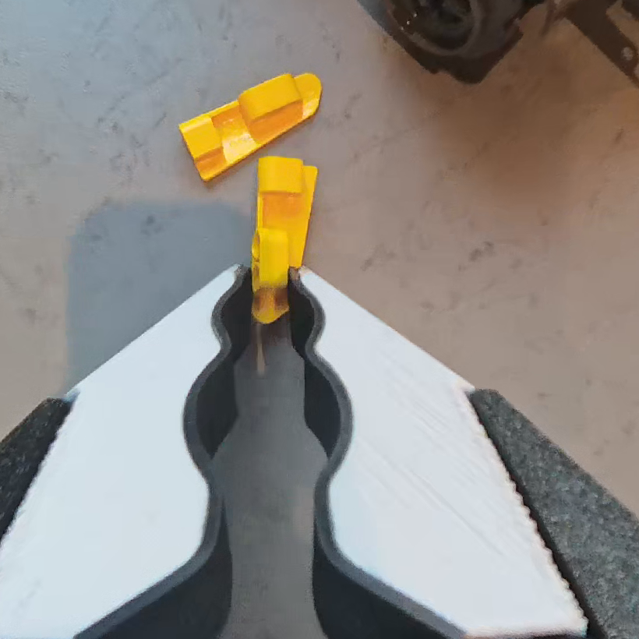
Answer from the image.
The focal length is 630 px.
how far is it point (43, 489) to point (312, 452)
Report lengths in m.
Roughly 0.090 metres
Point (166, 91) or point (504, 471): which one is nearer the camera?
Point (504, 471)
Which one is less deep in the scene, point (43, 489) or point (98, 273)?
Point (43, 489)
What's the depth of point (225, 354) in this frame? Report lengths in m.
Roughly 0.104 metres
i need the depth for point (52, 496)
Report lengths in m.
Roughly 0.076 metres
What's the depth of point (312, 452) in this frame? Report lengths in m.
Roughly 0.160 metres
Taking depth into account, what's the distance between point (52, 496) and point (98, 273)? Report lengths in m.
Roughly 0.090 metres
